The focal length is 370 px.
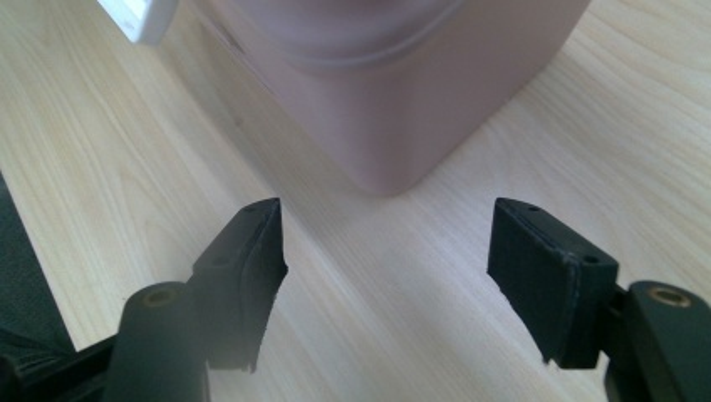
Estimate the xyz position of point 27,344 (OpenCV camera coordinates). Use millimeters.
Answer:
(-277, 122, 307)

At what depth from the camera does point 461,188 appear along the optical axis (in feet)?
0.644

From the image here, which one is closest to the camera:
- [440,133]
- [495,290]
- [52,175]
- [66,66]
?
[440,133]

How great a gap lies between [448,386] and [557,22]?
0.175m

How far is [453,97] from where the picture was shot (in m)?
0.141

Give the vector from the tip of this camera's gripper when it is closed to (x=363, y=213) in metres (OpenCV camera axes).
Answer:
(-0.004, 0.001, 0.088)

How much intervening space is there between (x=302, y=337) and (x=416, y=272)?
68 millimetres

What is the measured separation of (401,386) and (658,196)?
158mm

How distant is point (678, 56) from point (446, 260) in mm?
169

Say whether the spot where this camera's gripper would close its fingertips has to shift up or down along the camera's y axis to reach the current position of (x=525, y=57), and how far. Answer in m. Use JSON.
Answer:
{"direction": "up", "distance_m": 0.073}

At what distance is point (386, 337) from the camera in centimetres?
18.2

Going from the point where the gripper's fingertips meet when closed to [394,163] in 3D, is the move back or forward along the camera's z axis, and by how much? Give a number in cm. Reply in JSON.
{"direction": "forward", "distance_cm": 4.6}

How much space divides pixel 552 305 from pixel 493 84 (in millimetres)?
118

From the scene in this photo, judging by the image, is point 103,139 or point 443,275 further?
point 103,139

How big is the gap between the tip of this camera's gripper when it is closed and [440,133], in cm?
6.6

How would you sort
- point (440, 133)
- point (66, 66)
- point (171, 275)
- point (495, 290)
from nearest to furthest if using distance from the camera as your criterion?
1. point (440, 133)
2. point (495, 290)
3. point (171, 275)
4. point (66, 66)

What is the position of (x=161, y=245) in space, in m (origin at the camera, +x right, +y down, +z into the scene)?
(-0.114, 0.026, 0.214)

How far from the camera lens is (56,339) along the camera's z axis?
1.036ft

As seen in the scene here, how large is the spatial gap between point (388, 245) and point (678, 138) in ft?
0.521

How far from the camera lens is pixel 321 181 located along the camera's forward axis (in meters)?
0.210

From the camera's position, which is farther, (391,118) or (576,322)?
(391,118)

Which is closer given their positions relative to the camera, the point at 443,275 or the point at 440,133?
the point at 440,133

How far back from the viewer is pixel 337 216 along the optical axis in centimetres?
20.3

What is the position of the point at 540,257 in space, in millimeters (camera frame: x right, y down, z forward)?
(39, 12, 76)

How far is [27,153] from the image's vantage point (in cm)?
24.8

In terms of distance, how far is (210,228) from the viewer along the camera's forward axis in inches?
8.35

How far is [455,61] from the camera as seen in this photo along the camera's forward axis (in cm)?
9.8
